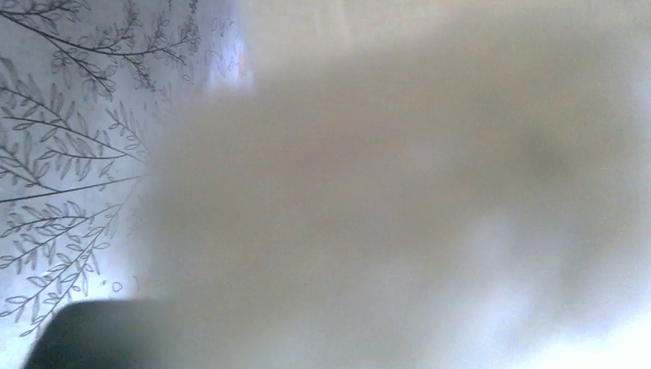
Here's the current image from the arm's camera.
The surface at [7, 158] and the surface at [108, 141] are 3.8cm apart.
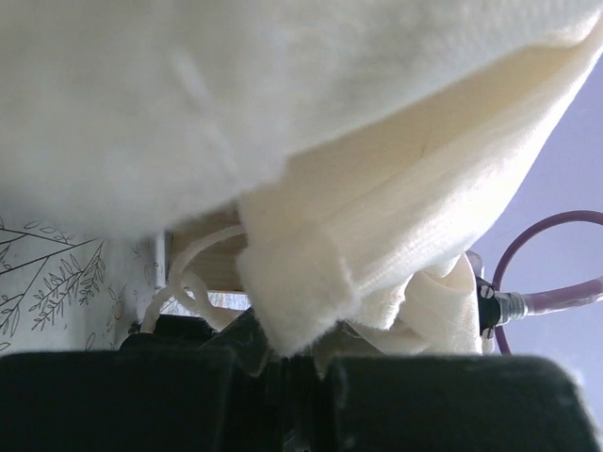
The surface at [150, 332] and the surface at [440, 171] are 18.5cm apart.
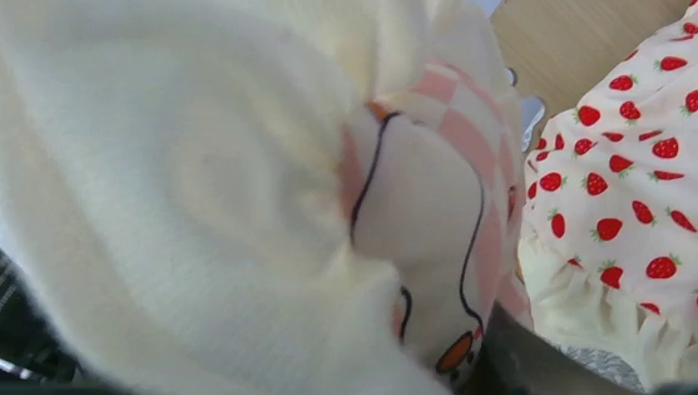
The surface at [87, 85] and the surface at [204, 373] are 3.7cm apart.
